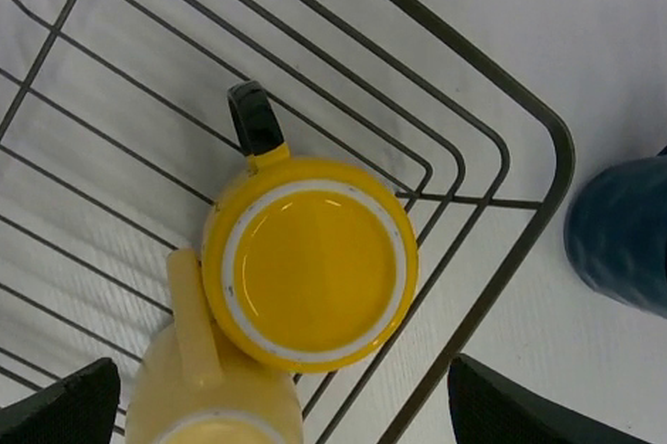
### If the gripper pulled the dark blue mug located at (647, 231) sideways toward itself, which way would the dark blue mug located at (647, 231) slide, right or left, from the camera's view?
Left.

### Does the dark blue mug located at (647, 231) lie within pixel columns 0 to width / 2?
No.

